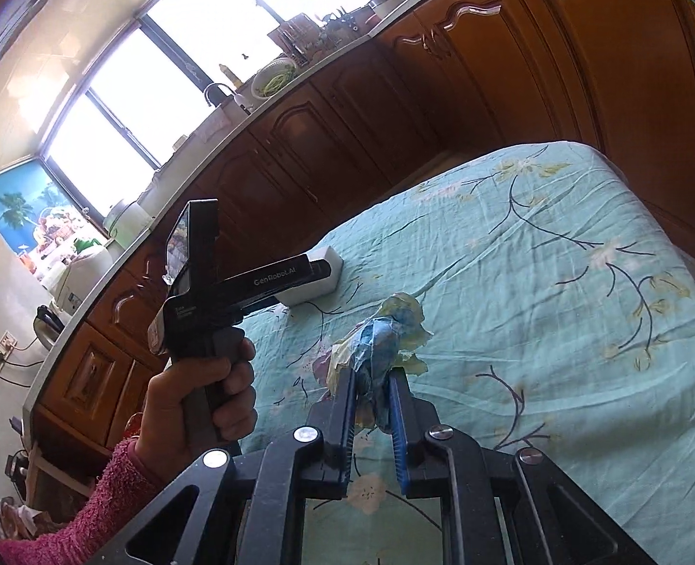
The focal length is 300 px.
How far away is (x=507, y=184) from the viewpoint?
0.241 m

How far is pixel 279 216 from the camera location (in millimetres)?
1431

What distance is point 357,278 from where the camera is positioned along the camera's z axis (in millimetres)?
301

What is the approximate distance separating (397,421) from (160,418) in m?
0.180

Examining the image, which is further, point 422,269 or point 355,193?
point 355,193

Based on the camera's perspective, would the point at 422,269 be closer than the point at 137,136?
Yes

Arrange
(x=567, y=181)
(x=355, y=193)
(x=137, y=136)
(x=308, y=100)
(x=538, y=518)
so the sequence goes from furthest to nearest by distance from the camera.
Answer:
(x=137, y=136) → (x=355, y=193) → (x=308, y=100) → (x=567, y=181) → (x=538, y=518)

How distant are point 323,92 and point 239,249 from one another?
87.0cm

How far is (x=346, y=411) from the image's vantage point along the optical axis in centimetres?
8.8

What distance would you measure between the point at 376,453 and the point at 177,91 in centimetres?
232.4

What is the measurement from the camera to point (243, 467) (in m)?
0.065

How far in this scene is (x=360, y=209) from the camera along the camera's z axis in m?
1.491

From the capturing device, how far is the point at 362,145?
132.2 cm

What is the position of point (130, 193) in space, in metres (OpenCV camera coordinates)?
(-1.480, -0.620, 1.565)

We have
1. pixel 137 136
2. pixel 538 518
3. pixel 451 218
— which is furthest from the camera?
pixel 137 136

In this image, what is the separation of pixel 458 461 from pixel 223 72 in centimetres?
205.2

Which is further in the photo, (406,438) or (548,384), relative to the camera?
(548,384)

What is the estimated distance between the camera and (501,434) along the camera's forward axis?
12.2 centimetres

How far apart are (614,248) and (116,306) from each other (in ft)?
4.176

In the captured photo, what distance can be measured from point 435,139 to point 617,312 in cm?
147.9

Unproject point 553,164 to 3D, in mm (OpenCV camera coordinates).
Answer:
(186, -113, 211)

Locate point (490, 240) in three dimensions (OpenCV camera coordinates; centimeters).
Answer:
(11.2, -3.5, 21.5)

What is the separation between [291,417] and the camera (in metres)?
0.230
